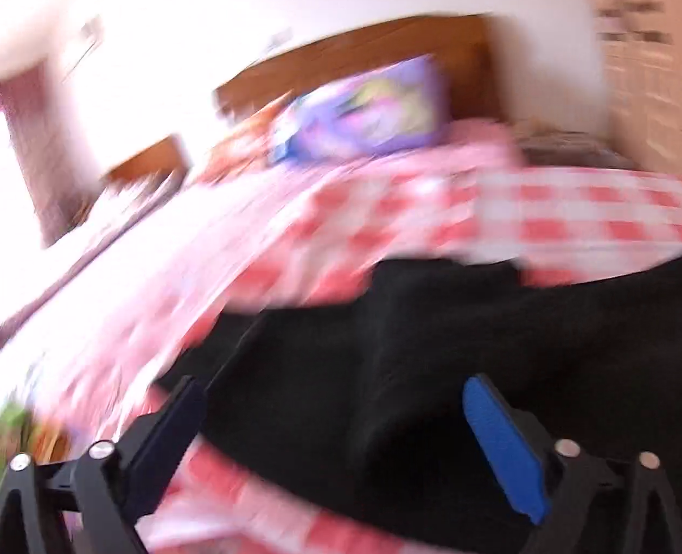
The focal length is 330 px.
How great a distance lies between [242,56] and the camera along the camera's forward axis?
1.78 metres

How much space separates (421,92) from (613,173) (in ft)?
2.62

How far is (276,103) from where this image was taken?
1.62 m

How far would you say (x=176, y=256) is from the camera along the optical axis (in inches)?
32.71

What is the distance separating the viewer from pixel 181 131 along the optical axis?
2316mm

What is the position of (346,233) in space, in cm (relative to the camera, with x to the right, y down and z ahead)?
(0.8, -6.1, 46.2)

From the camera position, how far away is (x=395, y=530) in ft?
0.47

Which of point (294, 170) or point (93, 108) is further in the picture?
point (93, 108)

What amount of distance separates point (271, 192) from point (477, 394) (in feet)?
3.44

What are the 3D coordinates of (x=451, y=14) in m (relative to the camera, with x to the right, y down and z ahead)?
(0.554, -1.314, 1.225)

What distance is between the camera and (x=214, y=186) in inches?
58.03

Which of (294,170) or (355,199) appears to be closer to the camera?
(355,199)

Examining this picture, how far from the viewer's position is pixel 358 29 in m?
1.41

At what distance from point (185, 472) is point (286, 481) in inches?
3.50

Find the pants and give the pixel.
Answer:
(446, 338)

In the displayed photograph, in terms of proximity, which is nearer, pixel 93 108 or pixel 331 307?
pixel 331 307

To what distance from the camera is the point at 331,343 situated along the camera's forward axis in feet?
0.92

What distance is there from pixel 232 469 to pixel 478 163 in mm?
952
